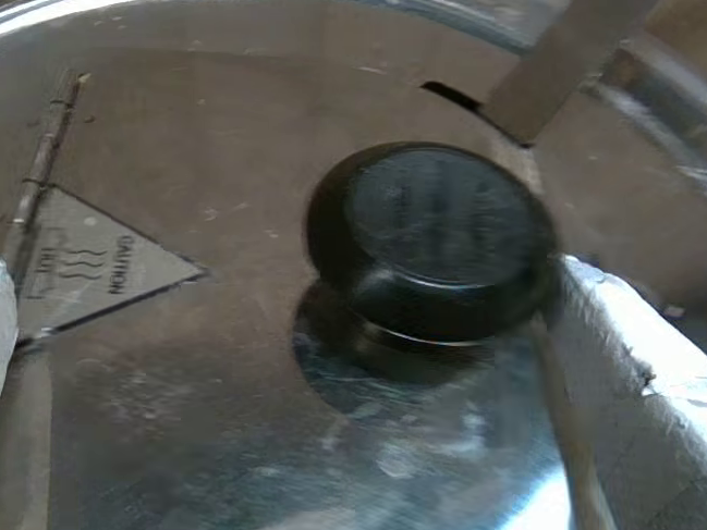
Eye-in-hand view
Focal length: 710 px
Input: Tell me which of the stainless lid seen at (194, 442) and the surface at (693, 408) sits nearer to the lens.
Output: the surface at (693, 408)
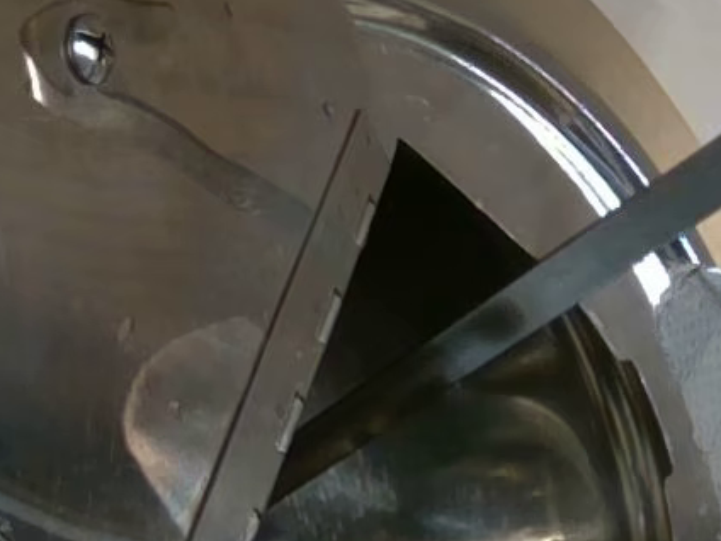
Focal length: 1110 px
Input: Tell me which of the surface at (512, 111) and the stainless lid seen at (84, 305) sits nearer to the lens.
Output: the stainless lid seen at (84, 305)
